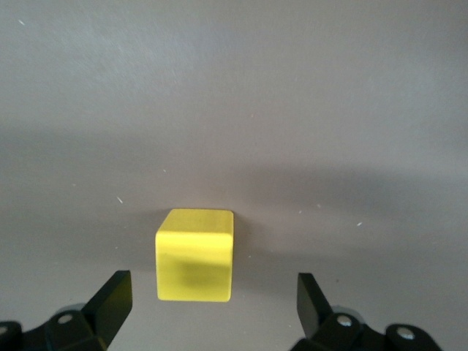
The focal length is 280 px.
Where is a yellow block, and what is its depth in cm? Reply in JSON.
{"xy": [195, 256], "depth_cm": 18.2}
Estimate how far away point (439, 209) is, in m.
0.222
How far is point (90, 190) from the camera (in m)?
0.225
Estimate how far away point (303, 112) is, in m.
0.208
